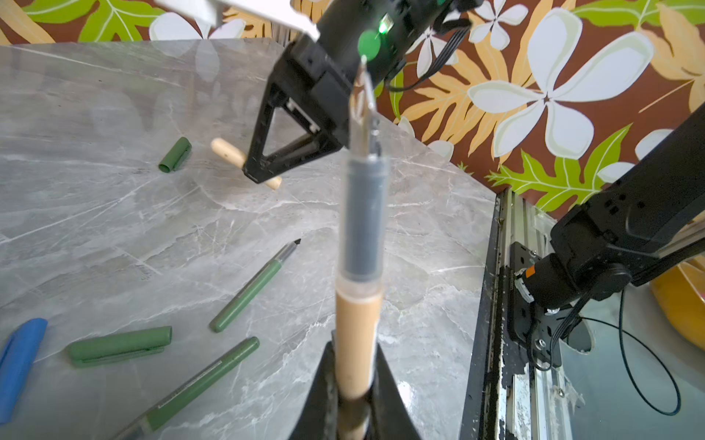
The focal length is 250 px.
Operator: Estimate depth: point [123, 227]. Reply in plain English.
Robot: From the viewpoint of this photo, point [123, 227] is 24.0 cm away.
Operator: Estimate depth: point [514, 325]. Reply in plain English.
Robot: From the viewpoint of this photo, point [514, 325] is 32.7 cm away.
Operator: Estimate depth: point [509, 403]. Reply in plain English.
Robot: From the viewpoint of this photo, point [509, 403] is 27.1 cm away.
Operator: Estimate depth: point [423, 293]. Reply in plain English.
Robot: From the viewpoint of this photo, point [423, 293] is 32.2 cm away.
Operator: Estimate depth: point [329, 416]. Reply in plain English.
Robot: From the viewpoint of this photo, point [329, 416] is 6.2 cm away.
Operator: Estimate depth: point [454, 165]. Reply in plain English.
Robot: From the viewpoint of this photo, point [454, 165] is 59.1 cm away.
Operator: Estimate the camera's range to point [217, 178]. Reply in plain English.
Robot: Along the camera's viewing axis, point [217, 178] is 31.8 cm out.
